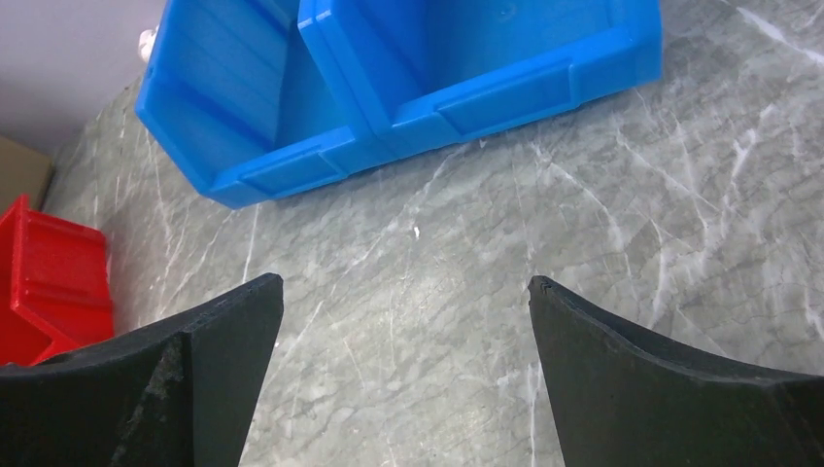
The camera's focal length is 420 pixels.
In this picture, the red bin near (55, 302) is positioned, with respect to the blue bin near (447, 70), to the left.
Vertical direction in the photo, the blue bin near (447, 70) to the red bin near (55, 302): down.
